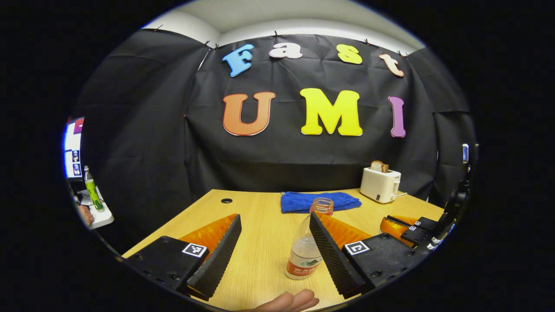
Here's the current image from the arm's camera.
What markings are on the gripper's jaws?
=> They have small square black-and-white markers on them.
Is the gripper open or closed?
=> Open
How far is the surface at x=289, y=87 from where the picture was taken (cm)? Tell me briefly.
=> Roughly 57.7 centimetres.
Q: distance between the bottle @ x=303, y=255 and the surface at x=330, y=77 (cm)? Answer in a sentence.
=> My estimate is 79.0 centimetres.
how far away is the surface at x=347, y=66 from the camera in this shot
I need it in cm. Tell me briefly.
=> Around 54.8 centimetres.
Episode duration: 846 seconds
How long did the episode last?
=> The episode lasted 846 seconds.
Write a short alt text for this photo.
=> A fisheye view of a gripper over a wooden table, with colorful letters hanging on a black curtain behind it.
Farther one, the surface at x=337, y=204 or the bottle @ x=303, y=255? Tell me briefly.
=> The surface at x=337, y=204, I'd say.
